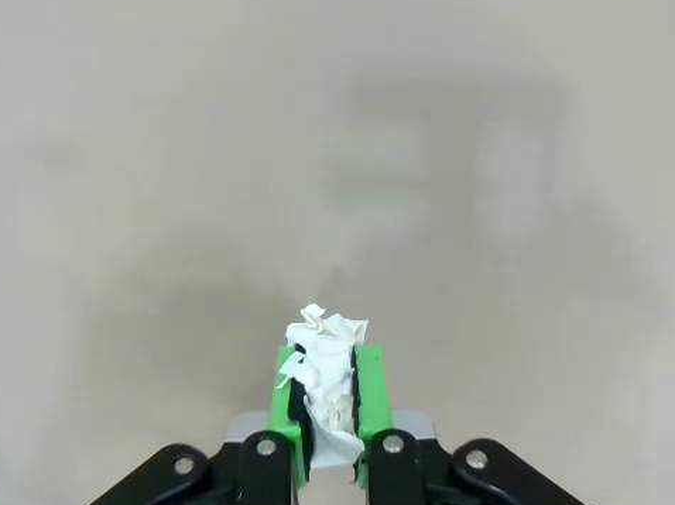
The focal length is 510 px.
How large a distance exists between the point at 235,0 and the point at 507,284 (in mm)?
150

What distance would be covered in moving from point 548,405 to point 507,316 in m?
0.04

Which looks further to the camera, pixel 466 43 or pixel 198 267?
pixel 198 267

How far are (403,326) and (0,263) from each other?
0.19 meters

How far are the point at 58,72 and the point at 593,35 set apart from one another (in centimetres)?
22.2

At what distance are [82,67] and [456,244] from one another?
172 millimetres

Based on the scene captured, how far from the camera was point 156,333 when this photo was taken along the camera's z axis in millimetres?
208

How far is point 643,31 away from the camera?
0.16 metres

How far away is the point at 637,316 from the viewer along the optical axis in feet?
0.58

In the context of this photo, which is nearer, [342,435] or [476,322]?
[342,435]

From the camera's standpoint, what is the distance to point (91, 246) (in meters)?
0.21

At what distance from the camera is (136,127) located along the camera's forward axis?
0.636 feet

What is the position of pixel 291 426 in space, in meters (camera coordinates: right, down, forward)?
(-0.010, 0.039, 0.110)

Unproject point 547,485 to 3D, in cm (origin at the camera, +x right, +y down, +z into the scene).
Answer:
(3.9, 4.4, 8.4)

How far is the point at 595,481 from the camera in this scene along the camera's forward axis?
19.1cm

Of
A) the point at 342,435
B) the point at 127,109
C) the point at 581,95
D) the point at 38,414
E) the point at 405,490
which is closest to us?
the point at 405,490

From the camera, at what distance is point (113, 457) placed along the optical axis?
0.22 meters

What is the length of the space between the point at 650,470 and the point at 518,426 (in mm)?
73

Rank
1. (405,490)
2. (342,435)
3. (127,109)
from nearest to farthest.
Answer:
(405,490) < (342,435) < (127,109)

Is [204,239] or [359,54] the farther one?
[204,239]

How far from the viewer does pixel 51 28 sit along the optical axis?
0.632 feet

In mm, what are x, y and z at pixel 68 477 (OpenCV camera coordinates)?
(-144, 122, 231)

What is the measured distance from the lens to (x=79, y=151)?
199 mm
